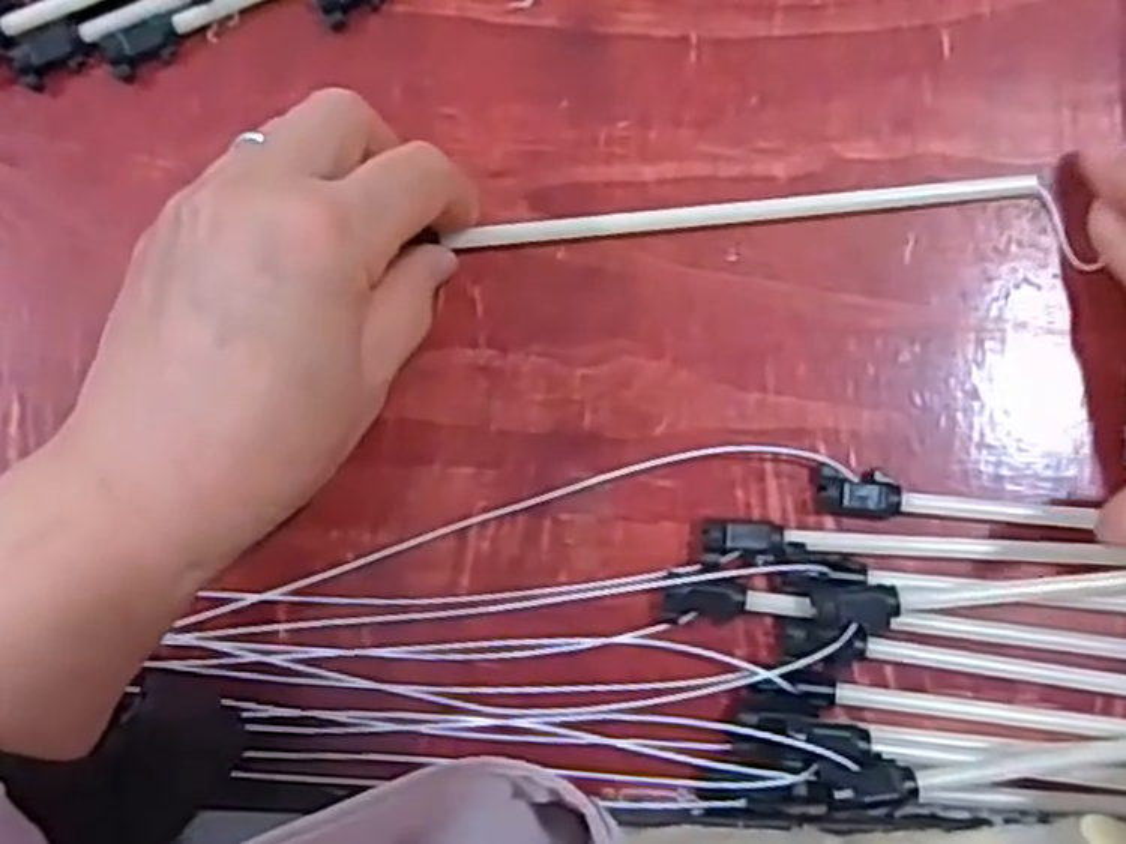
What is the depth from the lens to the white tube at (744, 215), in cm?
33.5
